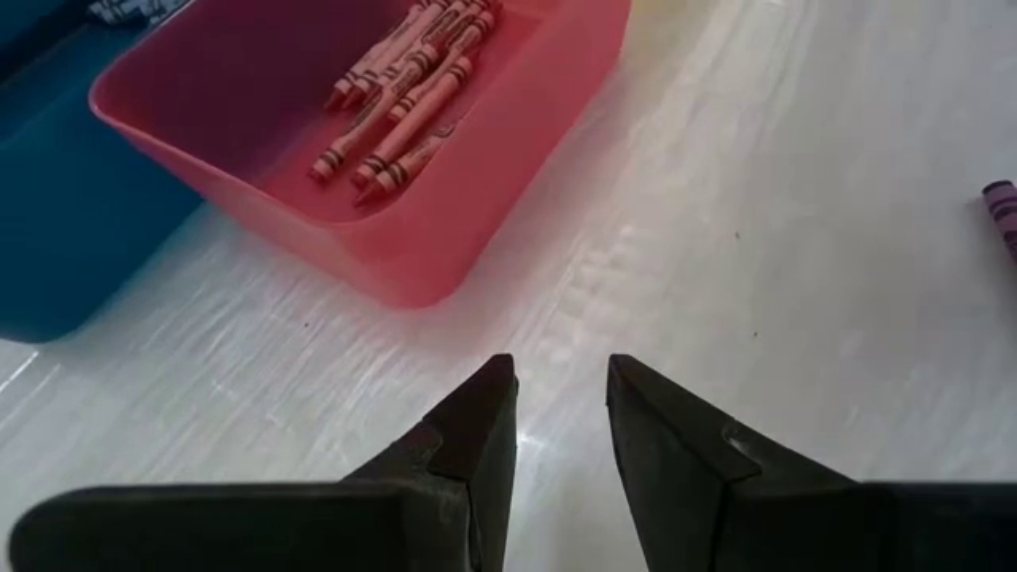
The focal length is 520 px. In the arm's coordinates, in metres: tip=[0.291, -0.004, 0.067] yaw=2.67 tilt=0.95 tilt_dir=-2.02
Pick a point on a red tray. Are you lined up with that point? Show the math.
Red tray: pixel (398, 223)
Spot straight below the gripper: (553, 465)
Gap right in the picture ≈ -0.040 m
Gap up in the picture ≈ 0.046 m
Picture right, in the arm's axes = (cos(yaw), sin(yaw)) = (cos(2.67), sin(2.67)) = (-0.891, 0.454)
Picture up, in the arm's axes = (-sin(yaw), cos(yaw)) = (-0.454, -0.891)
Move = gap right * picture right + gap up * picture up = -0.040 * (-0.891, 0.454) + 0.046 * (-0.454, -0.891) = (0.015, -0.059) m
New position = tip + move = (0.291, -0.004) + (0.015, -0.059) = (0.306, -0.063) m
Length of the move = sqrt(0.015^2 + (-0.059)^2) = 0.061 m
Lined up (within 0.02 m)? 0.061 >= 0.02, so no
